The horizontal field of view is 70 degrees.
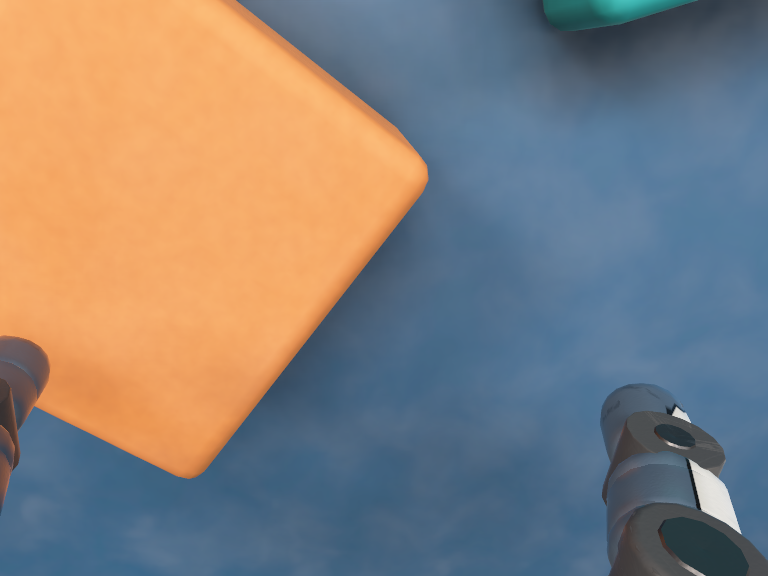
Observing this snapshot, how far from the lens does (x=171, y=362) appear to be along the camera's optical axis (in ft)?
0.56

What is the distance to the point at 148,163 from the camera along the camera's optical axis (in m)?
0.15

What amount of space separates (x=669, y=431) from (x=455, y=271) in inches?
6.10

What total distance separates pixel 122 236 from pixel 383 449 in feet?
0.64

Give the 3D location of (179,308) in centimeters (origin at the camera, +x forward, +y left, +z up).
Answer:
(16.5, 6.2, -0.6)

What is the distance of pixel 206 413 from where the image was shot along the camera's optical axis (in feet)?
0.59

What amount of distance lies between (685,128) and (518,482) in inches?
8.12

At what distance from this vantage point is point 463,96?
0.23 m

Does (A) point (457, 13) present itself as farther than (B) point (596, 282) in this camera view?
No

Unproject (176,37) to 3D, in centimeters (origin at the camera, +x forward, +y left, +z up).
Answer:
(13.7, 5.2, 6.3)

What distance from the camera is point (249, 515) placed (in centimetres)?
31.2

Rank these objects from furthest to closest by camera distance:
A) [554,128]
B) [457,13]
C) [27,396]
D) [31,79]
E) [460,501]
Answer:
[460,501] → [554,128] → [457,13] → [31,79] → [27,396]

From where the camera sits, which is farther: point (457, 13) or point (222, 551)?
point (222, 551)

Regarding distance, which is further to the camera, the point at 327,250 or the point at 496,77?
the point at 496,77

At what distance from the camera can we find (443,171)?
24.5 cm

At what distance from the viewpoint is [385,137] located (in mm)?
153

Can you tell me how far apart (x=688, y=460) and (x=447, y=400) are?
188 mm

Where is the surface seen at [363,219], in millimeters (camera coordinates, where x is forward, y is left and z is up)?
(158, 6, 20)

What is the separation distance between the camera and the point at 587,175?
25.0 centimetres

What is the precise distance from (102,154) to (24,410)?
71 mm

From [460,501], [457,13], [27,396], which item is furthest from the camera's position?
[460,501]

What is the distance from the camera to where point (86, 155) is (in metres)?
0.15

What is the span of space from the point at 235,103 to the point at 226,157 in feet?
0.05
